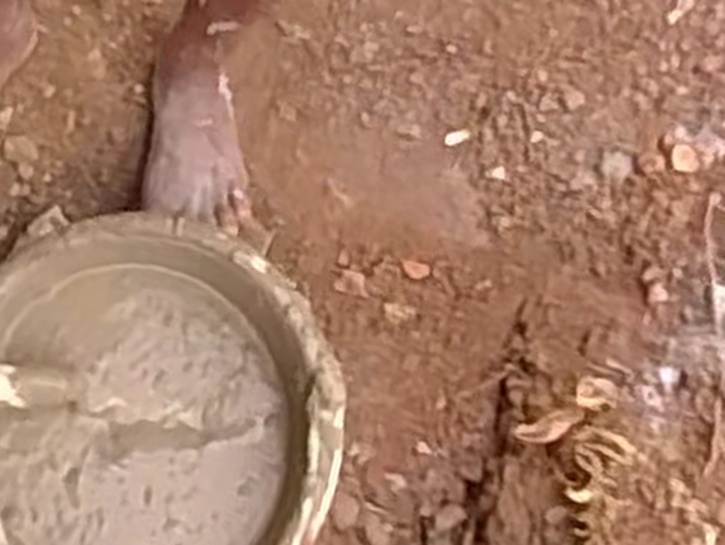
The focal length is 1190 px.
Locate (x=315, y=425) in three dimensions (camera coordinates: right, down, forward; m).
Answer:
(-0.035, 0.107, 0.858)

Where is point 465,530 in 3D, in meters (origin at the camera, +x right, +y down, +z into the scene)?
(0.083, 0.214, 1.040)

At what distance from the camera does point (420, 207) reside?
1064 millimetres

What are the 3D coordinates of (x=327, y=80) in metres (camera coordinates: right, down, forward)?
(-0.033, -0.179, 1.099)

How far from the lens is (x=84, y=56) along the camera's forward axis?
1096 mm

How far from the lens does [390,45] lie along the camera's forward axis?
3.577ft

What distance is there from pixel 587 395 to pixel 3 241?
523mm

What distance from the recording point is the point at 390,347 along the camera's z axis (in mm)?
1063

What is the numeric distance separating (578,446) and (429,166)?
0.28 metres

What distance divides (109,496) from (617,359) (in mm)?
407

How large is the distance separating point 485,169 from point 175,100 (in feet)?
0.91

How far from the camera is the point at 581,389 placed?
957mm

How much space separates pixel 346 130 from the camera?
1092mm

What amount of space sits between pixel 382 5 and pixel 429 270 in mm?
251

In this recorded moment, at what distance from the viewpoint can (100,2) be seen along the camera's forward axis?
1.11 m

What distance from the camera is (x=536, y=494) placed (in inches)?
38.15

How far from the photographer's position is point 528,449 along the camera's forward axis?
0.99m

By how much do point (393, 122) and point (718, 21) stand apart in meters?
0.29
